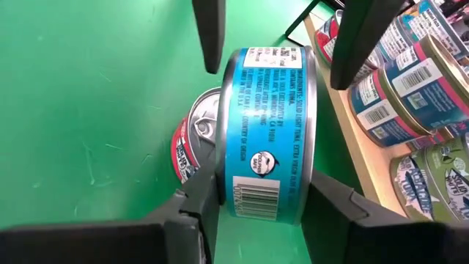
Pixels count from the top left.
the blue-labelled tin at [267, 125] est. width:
3cm
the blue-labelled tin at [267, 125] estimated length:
7cm
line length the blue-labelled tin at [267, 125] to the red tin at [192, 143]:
7cm
